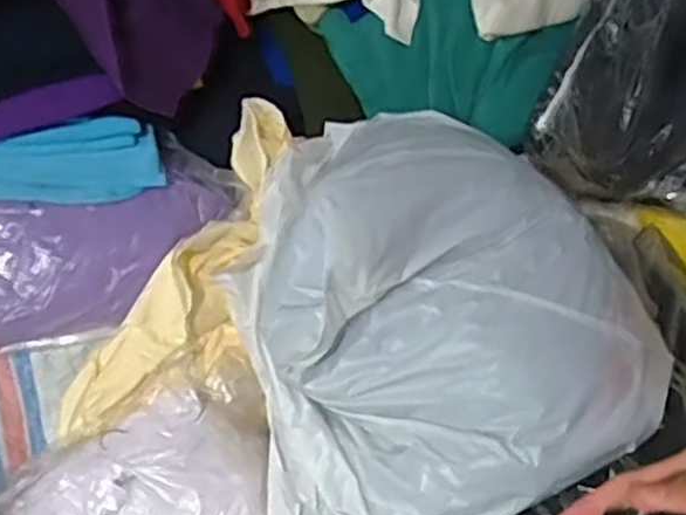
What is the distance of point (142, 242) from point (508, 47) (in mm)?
509

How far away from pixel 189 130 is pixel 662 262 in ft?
2.221

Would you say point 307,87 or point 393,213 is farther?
point 307,87

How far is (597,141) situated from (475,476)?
0.494 meters

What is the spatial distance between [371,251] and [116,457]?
0.386 meters

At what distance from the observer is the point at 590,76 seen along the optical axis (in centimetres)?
102.3

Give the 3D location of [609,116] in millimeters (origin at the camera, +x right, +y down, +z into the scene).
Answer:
(356, -186, 1063)

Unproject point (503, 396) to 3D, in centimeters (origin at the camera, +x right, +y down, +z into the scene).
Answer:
(17.6, 15.1, 85.4)

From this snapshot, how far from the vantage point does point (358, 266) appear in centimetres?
86.5

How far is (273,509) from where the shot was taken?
0.934 metres

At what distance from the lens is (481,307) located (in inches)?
34.51

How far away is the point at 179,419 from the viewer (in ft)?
3.159

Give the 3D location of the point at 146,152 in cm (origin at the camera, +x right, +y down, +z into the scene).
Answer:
(-22.9, -12.1, 101.2)

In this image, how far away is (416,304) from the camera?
89.5 centimetres

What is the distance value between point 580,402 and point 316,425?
1.014 feet

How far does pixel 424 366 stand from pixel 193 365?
0.941 ft

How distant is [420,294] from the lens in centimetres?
89.7

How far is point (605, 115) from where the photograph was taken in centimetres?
106.4

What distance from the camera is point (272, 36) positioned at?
3.301 ft

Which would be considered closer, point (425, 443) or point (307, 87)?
point (425, 443)

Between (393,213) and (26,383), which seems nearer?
(393,213)
